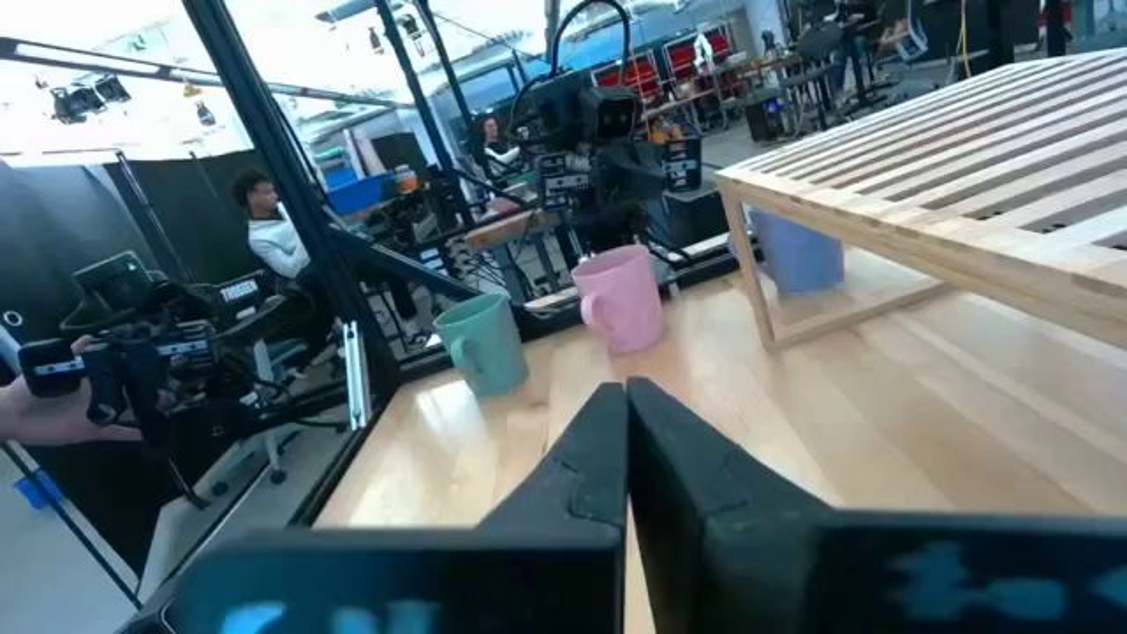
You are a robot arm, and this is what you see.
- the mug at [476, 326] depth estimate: 617mm
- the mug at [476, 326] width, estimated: 80mm
